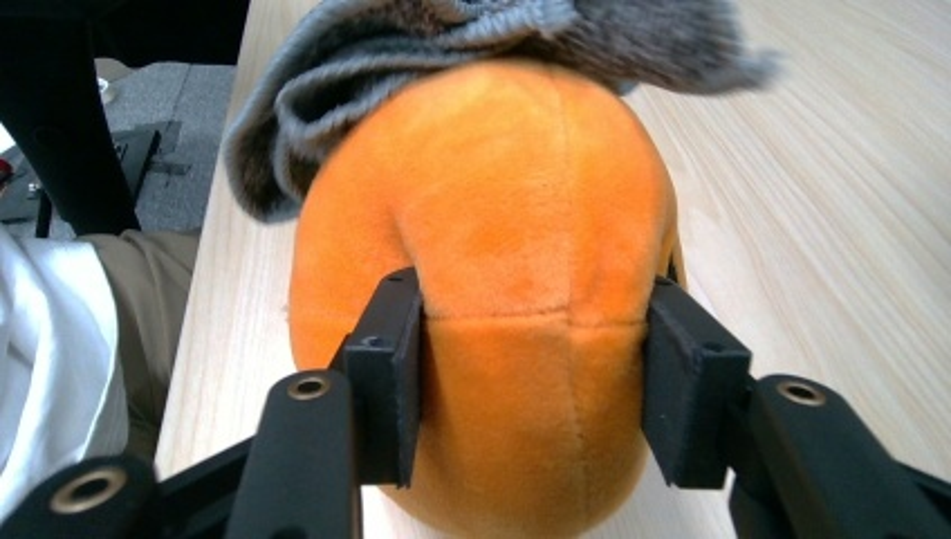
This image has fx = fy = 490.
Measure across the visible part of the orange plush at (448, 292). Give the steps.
Actual span ≈ 7.2 cm
Opposite edges: (292, 266), (643, 326)
Span in the image = √((643 − 292)² + (326 − 266)²) = 356 px
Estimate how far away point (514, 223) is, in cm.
8.1
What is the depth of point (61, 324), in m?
0.274
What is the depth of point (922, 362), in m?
0.202
